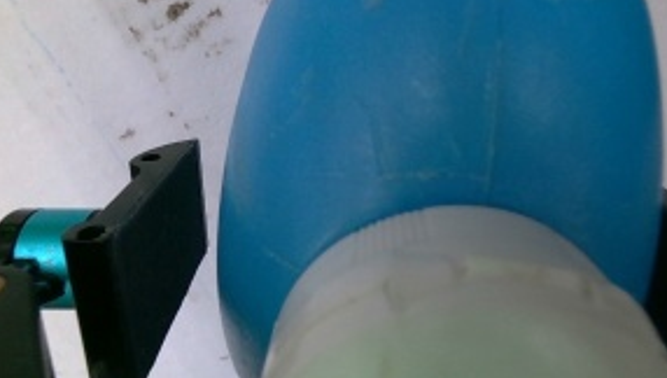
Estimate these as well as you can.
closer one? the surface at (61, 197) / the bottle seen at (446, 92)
bottle seen at (446, 92)
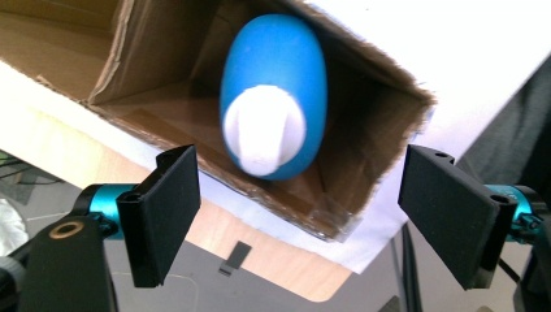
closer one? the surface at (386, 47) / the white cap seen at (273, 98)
white cap seen at (273, 98)
